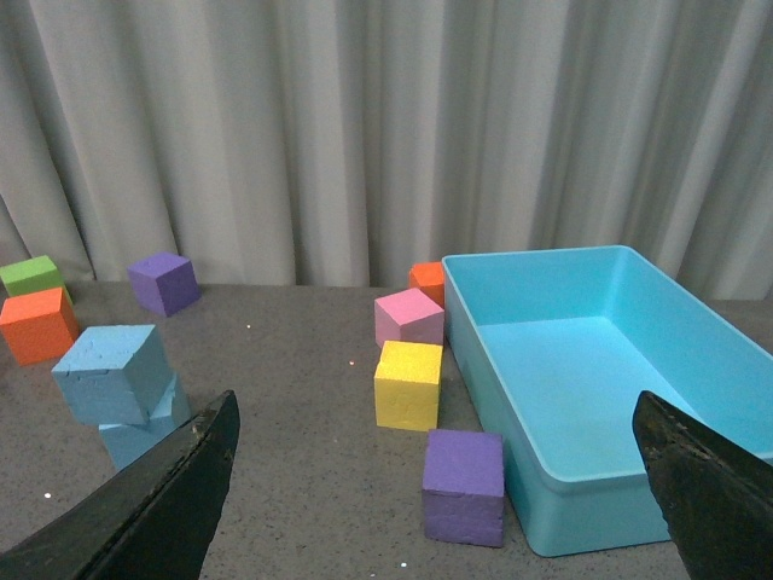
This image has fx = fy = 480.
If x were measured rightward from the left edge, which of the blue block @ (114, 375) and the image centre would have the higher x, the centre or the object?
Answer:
the centre
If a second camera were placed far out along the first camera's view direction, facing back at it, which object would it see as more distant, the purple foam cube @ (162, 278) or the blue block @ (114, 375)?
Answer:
the blue block
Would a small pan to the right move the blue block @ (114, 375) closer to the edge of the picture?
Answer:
yes
